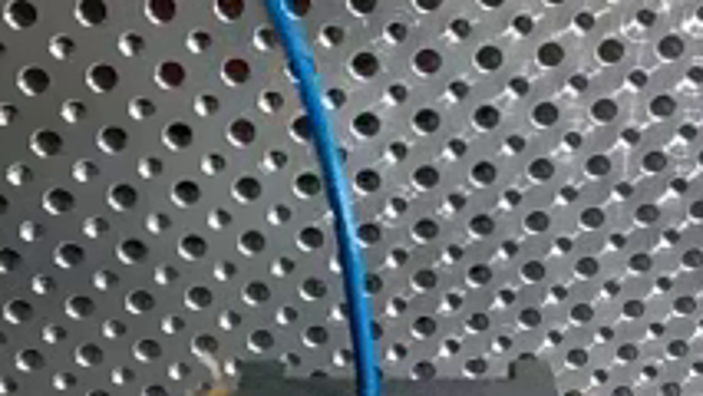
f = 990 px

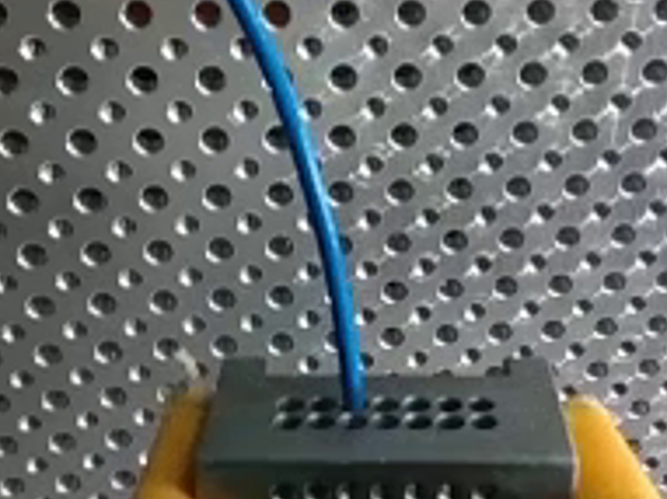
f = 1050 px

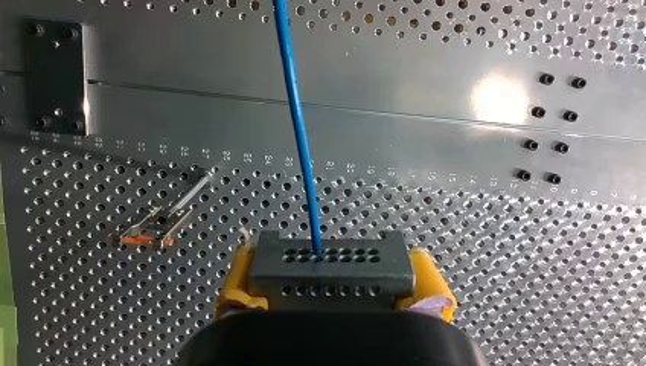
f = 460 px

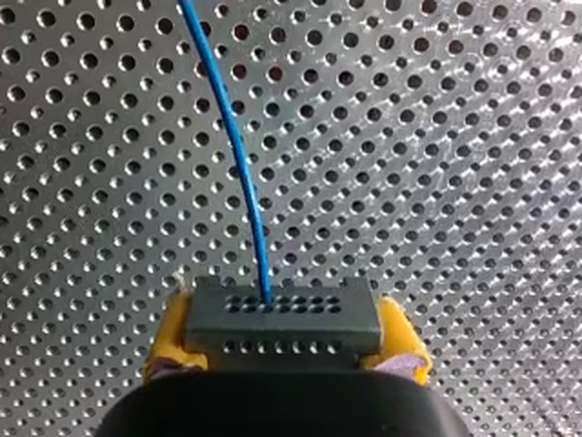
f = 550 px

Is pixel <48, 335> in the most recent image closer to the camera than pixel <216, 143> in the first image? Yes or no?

No.

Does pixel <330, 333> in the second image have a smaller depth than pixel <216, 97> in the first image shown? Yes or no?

No.

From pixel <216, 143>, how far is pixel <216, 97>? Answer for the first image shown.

Roughly 1.6cm.

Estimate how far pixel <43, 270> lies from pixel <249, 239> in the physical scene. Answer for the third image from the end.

Roughly 6.8cm.

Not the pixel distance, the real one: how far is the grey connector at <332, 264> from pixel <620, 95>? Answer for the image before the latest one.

Roughly 42.5cm.

